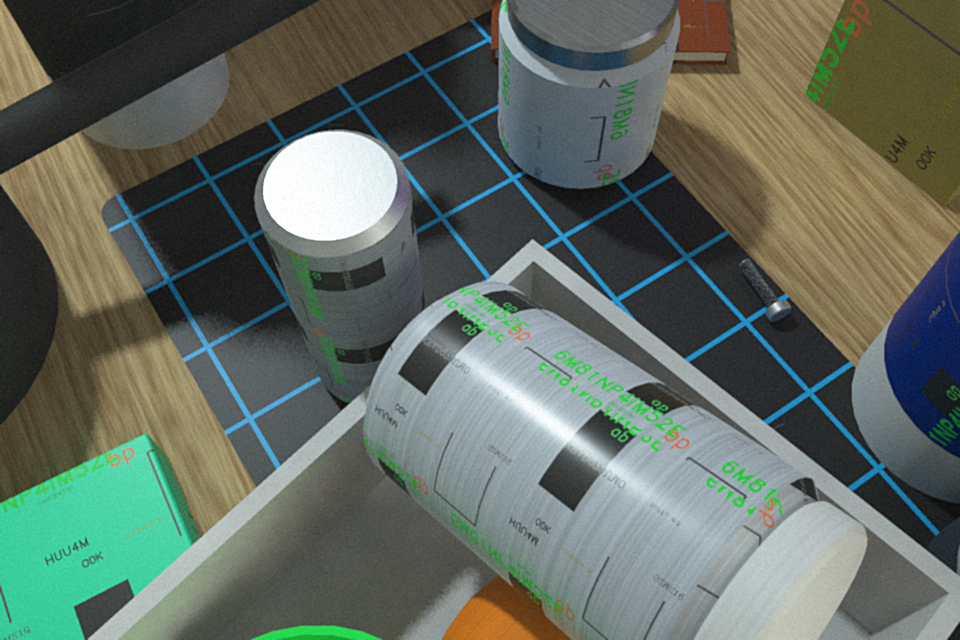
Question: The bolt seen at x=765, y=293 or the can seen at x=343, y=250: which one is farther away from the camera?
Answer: bolt

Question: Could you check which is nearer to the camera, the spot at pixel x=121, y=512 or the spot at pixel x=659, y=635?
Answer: spot at pixel x=659, y=635

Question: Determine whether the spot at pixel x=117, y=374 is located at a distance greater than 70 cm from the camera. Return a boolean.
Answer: False

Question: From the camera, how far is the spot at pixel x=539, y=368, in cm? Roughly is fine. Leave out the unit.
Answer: 29

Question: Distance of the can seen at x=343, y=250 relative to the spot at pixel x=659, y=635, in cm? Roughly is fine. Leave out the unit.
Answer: 15

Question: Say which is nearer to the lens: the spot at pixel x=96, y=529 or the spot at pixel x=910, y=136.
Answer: spot at pixel x=96, y=529

